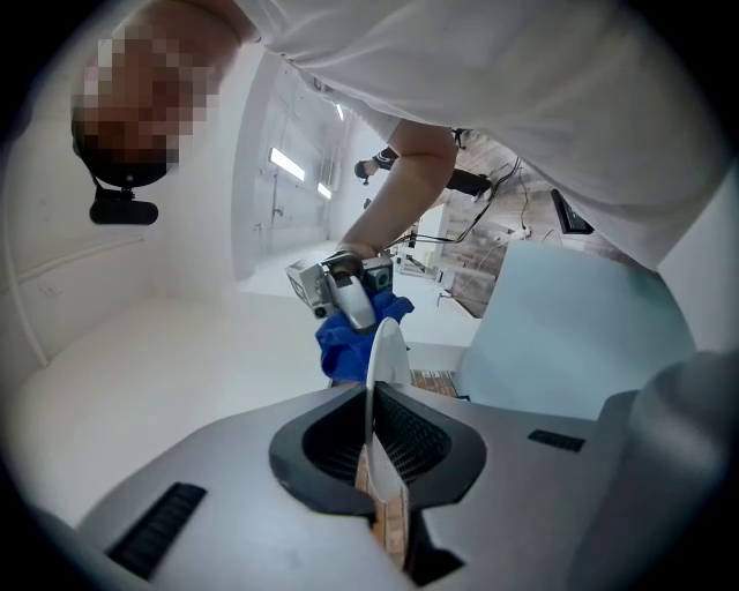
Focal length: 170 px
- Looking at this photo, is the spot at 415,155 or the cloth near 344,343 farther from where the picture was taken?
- The spot at 415,155 is the more distant one.
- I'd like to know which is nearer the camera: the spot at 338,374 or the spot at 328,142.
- The spot at 338,374 is nearer the lens.
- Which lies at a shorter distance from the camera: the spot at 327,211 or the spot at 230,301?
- Pretty sure it's the spot at 230,301.
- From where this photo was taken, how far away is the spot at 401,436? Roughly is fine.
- 8 centimetres from the camera.
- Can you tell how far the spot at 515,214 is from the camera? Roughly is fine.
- Close to 147 centimetres.
